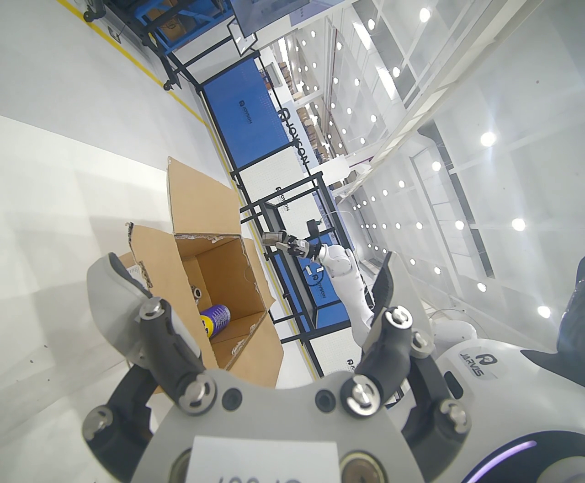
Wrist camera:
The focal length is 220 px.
Operator: I want to know how far pixel x=152, y=25 is from the camera.
Robot: Approximately 2.02 m.
Operator: I want to know how far pixel x=509, y=252 is from the camera.
Robot: Approximately 3.88 m.
Operator: I want to know how far pixel x=354, y=28 is from the camera.
Robot: Approximately 3.89 m.
Operator: I want to know how far pixel x=350, y=83 is from the camera.
Robot: Approximately 4.83 m.
Operator: I want to know how far pixel x=432, y=272 is from the camera.
Robot: Approximately 5.47 m.
Operator: I want to know how far pixel x=263, y=56 is from the camera.
Robot: Approximately 3.34 m.
